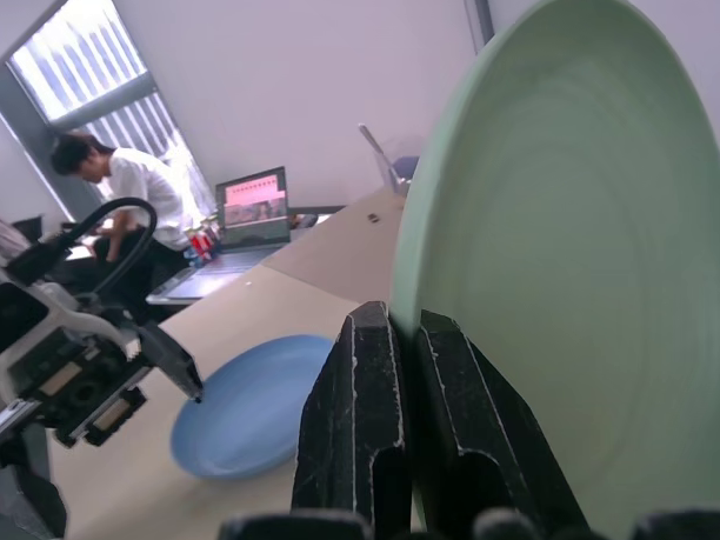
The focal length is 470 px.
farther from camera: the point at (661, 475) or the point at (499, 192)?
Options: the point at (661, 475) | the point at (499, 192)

the point at (661, 475)

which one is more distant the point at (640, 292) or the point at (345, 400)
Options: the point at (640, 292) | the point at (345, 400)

the point at (640, 292)

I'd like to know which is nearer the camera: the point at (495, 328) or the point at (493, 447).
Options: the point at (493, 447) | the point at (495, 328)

the point at (493, 447)

